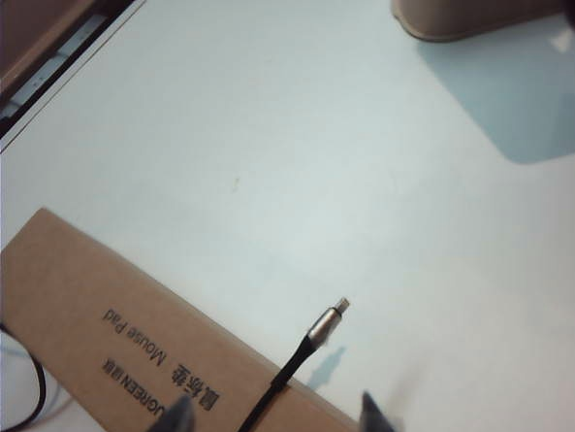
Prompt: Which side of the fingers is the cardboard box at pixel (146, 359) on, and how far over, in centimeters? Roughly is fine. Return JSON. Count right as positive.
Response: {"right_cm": -8}

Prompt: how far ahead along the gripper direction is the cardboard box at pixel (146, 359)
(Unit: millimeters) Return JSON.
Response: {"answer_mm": 100}

